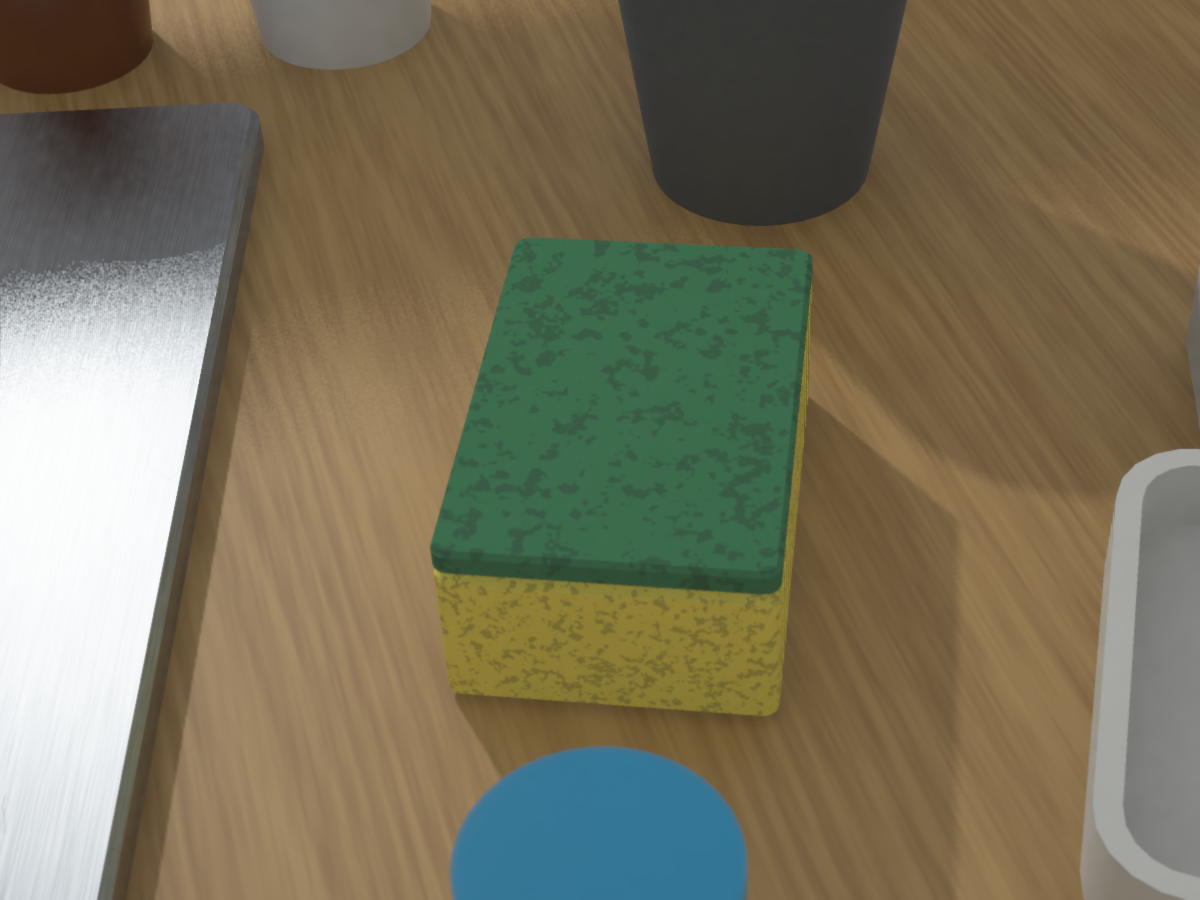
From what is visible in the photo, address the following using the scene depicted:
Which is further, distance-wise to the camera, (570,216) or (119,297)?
(570,216)

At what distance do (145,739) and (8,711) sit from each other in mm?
27

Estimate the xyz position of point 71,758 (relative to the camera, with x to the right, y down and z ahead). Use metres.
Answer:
(-0.098, 0.057, 0.377)

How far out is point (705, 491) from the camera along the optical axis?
382 millimetres

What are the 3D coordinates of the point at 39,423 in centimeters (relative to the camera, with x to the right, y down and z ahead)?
(-12.4, -0.6, 44.9)

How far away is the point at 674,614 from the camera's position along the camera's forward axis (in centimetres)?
37.4

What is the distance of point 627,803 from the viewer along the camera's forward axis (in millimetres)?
210

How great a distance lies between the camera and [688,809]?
0.687ft

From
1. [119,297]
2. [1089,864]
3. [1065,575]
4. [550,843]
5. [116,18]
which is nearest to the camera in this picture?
[550,843]

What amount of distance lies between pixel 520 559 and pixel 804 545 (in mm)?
80

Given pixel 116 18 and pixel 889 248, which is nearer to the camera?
pixel 889 248

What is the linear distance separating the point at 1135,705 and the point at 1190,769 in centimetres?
1.7

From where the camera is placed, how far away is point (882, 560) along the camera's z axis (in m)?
0.423

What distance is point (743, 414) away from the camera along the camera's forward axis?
1.305 ft

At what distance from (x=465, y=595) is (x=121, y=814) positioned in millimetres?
73

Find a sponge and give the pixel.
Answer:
(630, 478)

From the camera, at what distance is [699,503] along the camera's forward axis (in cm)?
37.9

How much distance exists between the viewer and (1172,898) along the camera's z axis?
33.5cm
